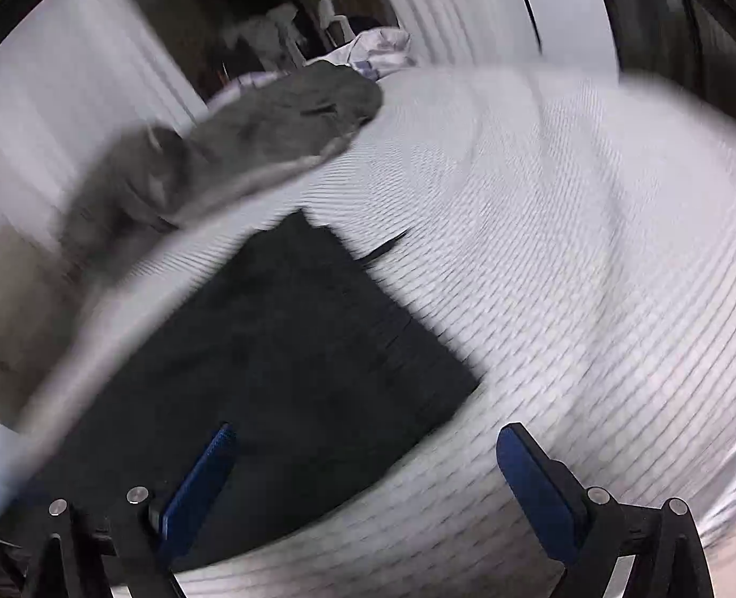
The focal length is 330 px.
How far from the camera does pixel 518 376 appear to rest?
0.493 ft

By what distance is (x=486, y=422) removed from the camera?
0.141m

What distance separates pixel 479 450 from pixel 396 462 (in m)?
0.041

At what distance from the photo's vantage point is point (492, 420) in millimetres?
141

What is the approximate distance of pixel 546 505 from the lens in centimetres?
6.6

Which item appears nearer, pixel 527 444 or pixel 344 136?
pixel 527 444

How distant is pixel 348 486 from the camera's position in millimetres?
141

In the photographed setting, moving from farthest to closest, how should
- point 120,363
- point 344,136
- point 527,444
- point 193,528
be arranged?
point 344,136 > point 120,363 > point 527,444 > point 193,528

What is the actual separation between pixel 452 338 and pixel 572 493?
4.85 inches

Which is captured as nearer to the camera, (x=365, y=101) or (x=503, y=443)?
(x=503, y=443)

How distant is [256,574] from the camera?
116 millimetres

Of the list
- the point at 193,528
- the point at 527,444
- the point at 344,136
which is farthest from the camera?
the point at 344,136

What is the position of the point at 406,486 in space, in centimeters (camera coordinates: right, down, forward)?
(1.9, 8.8, 13.4)

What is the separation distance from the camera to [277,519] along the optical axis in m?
0.138

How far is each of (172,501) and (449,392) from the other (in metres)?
0.136

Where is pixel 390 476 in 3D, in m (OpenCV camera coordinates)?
(0.012, 0.085, 0.139)

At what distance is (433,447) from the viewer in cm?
14.3

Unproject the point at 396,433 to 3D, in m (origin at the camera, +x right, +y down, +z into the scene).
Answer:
(0.015, 0.067, 0.152)

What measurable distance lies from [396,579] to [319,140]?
1.933 ft

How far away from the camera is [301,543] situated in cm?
12.5

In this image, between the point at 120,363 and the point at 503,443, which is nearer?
the point at 503,443

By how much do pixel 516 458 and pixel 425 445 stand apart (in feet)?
0.201

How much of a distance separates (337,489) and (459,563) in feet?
0.237
